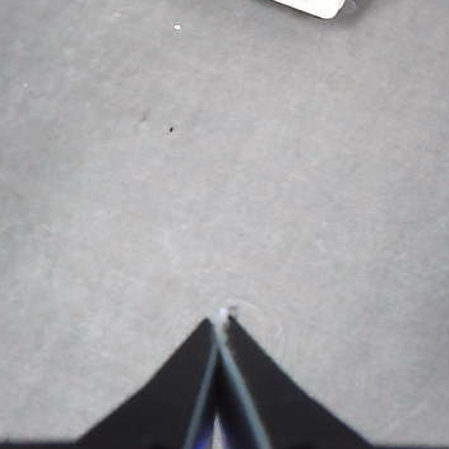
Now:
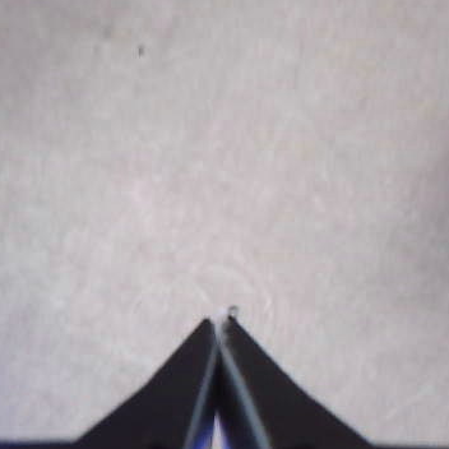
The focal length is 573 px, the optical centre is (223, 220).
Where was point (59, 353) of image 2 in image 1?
[95, 377]
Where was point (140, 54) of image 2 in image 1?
[171, 132]
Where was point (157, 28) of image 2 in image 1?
[185, 112]
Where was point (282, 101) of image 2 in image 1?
[287, 166]
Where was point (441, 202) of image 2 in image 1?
[424, 244]
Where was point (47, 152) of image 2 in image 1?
[92, 207]
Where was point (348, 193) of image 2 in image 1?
[345, 237]
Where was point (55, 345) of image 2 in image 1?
[92, 369]
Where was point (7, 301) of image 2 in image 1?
[52, 331]
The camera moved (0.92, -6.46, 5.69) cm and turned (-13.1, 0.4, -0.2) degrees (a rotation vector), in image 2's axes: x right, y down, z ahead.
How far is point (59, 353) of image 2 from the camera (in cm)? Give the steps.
Same point in image 1: (95, 377)
Lens distortion: small
Corrected for the turn = (95, 377) rotated by (13.1, -0.4, 0.2) degrees = (95, 242)
Shift in y = 242 - 353 = -111 px
Pixels from centre = 242 - 220 = 22 px
Depth = (focal length * move down - pixels from centre * move ahead) / shift = (573 * (-6.46) - 22 * 5.69) / (-111) = (-3701.58 - 125.18) / (-111) = -3826.76 / (-111) = 34.5 cm
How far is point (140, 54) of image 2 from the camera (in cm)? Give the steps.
Same point in image 1: (171, 132)
Lens distortion: small
Corrected for the turn = (171, 132) rotated by (13.1, -0.4, 0.2) degrees = (164, -10)
Shift in y = -10 - 54 = -64 px
Pixels from centre = -10 - 220 = -230 px
Depth = (focal length * move down - pixels from centre * move ahead) / shift = (573 * (-6.46) - (-230) * 5.69) / (-64) = (-3701.58 - (-1308.7)) / (-64) = -2392.88 / (-64) = 37.4 cm
